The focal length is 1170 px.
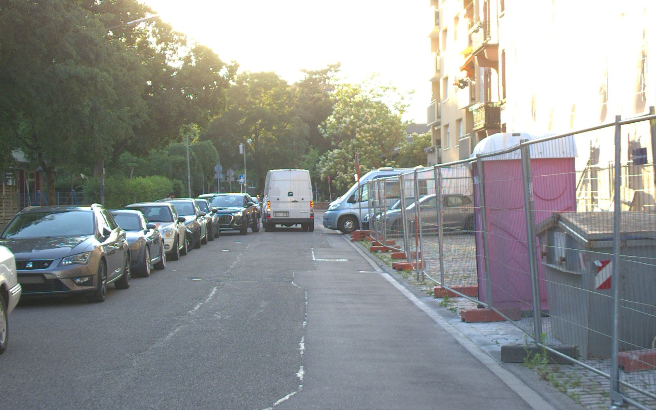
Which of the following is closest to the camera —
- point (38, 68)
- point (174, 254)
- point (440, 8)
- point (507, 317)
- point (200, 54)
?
point (507, 317)

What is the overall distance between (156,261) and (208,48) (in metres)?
36.0

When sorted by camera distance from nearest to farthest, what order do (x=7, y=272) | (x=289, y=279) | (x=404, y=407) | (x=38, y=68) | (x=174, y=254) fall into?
(x=404, y=407) < (x=7, y=272) < (x=289, y=279) < (x=174, y=254) < (x=38, y=68)

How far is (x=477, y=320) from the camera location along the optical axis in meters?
13.9

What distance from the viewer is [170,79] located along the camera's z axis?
5206 cm

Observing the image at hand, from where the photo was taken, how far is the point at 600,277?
33.2 feet

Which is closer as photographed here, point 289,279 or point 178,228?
point 289,279

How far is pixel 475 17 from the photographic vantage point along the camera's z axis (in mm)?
59685

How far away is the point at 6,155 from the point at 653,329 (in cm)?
2276

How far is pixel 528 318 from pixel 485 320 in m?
2.14

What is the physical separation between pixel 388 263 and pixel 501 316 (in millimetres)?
13045

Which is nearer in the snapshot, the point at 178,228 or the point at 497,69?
the point at 178,228

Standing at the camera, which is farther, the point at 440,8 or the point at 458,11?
the point at 440,8

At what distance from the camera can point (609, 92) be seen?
27661mm

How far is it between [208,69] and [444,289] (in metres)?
36.6

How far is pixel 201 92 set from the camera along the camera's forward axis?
174 ft

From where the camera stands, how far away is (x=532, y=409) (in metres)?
8.57

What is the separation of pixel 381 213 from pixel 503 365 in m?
27.6

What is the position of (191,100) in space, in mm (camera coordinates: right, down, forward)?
(-5982, -4437, 52033)

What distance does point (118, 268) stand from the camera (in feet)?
57.1

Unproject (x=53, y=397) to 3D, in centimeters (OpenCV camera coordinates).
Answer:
(-206, 148, 886)

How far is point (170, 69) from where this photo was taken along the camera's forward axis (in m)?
52.4

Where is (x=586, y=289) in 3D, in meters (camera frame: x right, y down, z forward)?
(2.41, 0.81, 10.81)
